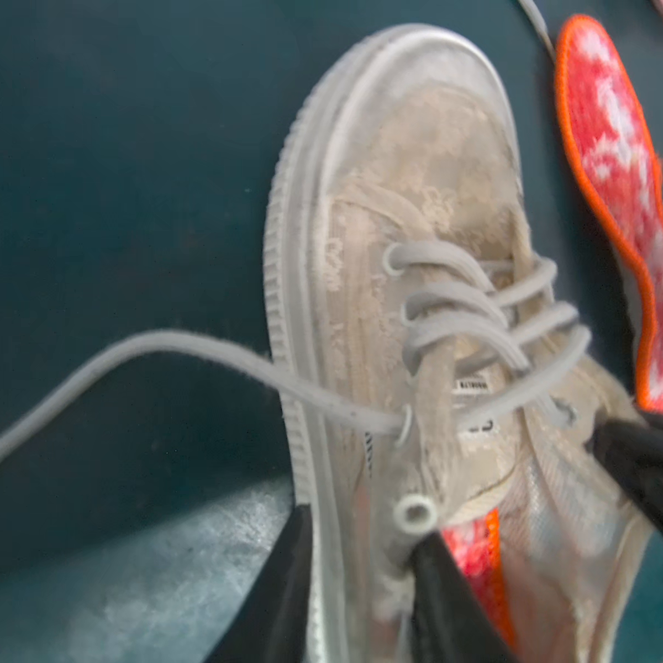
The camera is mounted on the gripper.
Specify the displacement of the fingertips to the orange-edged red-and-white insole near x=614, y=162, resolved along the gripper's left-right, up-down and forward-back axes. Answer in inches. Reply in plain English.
To get to the orange-edged red-and-white insole near x=614, y=162: 5.8 in to the right, 2.7 in up and 6.7 in forward.
